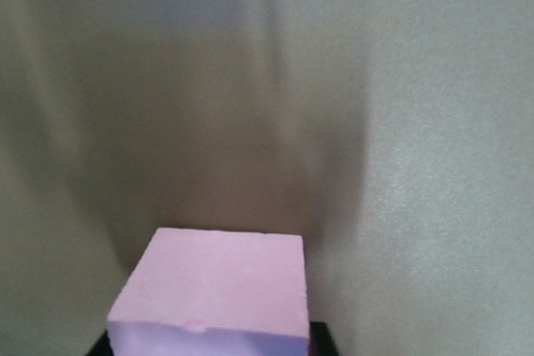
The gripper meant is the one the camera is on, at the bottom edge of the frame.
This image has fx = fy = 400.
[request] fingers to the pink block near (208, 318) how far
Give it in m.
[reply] ~0.048 m
